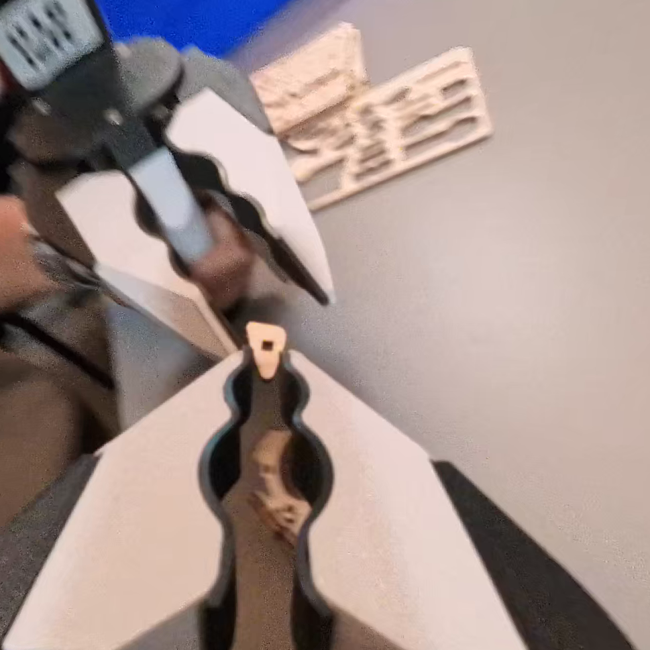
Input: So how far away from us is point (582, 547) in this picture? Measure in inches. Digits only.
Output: 6.5
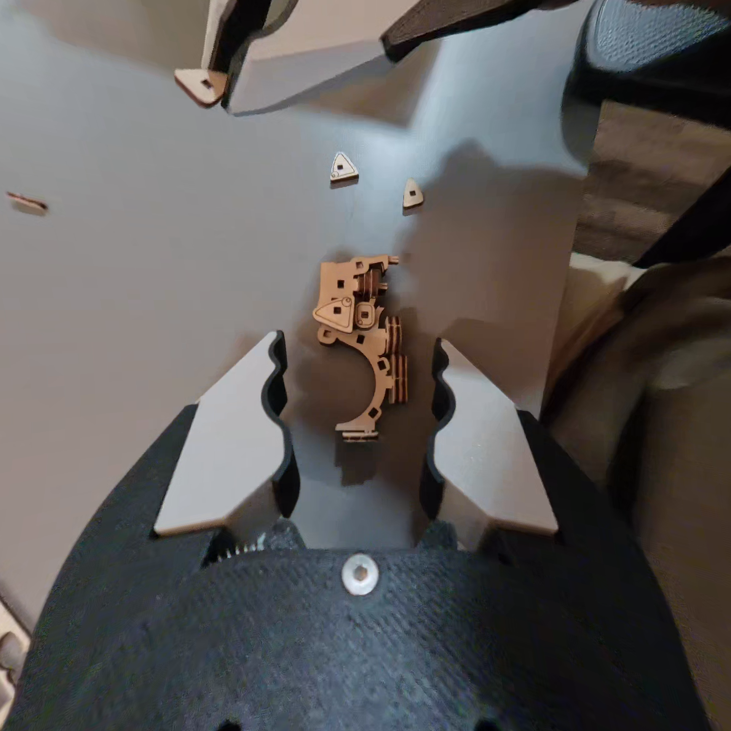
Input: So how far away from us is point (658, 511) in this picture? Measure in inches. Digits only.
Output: 4.6
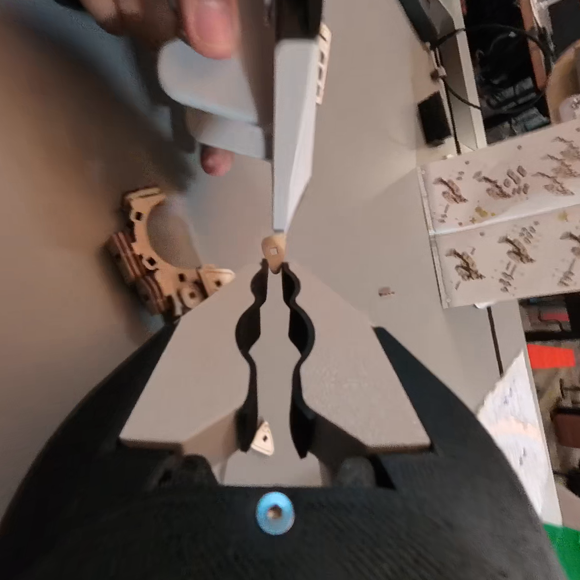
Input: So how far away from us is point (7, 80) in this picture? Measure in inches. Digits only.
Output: 5.2
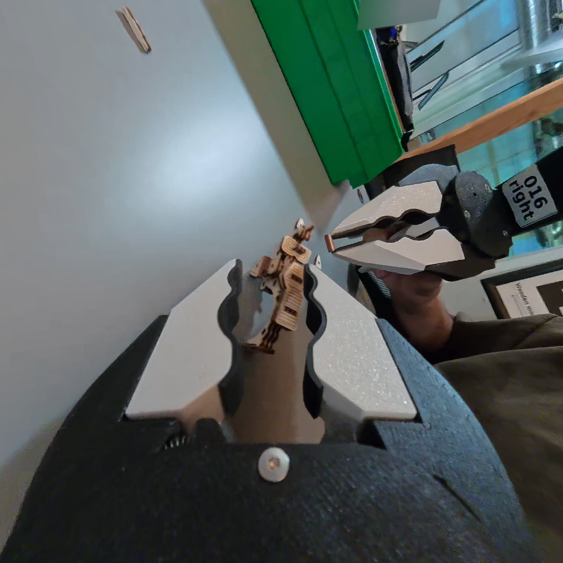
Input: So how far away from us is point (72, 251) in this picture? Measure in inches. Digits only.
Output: 4.0
